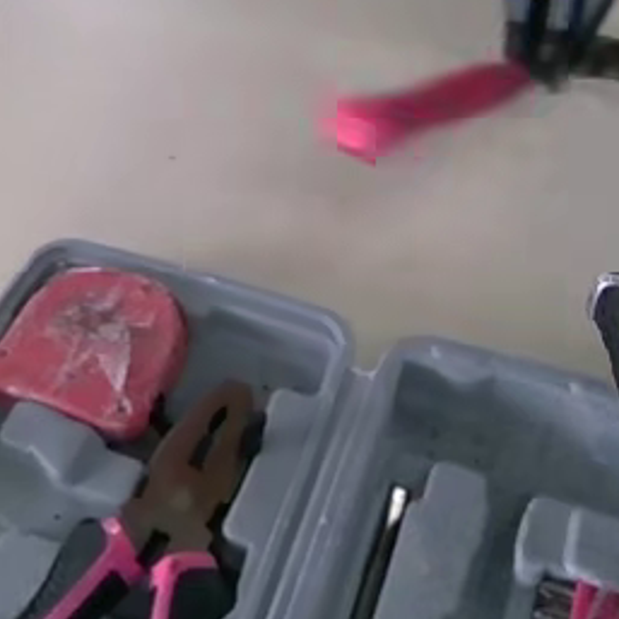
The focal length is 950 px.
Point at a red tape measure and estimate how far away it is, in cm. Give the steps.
Pixel: (85, 343)
Edges: (15, 318), (174, 374)
Size in pixels = √((174 - 15)² + (374 - 318)²) = 169 px
Real size ≈ 5.8 cm
Depth = focal length × real size / size in pixels = 950 × 5.8 / 169 = 32.6 cm
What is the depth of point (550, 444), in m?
0.29
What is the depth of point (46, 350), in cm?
31.0
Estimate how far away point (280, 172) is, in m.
0.38
